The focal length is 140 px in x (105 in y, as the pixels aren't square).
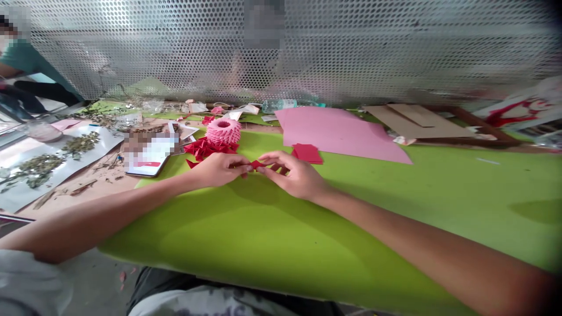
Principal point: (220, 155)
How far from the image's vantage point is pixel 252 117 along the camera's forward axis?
488 mm

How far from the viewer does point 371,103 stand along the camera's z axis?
0.518m

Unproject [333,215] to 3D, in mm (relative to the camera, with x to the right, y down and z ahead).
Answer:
(192, 135, 238)

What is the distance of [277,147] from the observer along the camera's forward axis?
0.380 metres

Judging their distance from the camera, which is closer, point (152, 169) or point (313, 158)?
point (152, 169)

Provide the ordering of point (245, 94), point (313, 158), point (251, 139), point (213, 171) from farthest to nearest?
point (245, 94) > point (251, 139) > point (313, 158) > point (213, 171)

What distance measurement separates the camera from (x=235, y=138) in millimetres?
383

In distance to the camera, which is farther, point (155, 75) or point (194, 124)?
point (155, 75)

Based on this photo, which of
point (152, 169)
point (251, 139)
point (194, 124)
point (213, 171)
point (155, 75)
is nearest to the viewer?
point (213, 171)

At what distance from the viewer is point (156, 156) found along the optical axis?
337 millimetres

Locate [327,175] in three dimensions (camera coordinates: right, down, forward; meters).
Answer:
(0.240, 0.058, 0.312)

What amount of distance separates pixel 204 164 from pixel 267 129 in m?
0.307

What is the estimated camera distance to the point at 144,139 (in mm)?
409

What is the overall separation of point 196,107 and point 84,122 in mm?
389

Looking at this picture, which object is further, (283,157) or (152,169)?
(152,169)

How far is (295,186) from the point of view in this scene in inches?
8.90

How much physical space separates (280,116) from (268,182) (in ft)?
1.090

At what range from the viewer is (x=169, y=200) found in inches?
9.34

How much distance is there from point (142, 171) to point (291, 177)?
0.978 ft

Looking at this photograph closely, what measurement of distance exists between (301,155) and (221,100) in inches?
17.21

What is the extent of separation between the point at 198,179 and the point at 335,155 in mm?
353

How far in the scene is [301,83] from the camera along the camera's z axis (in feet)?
2.337

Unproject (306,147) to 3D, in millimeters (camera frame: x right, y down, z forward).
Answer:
(230, -30, 375)
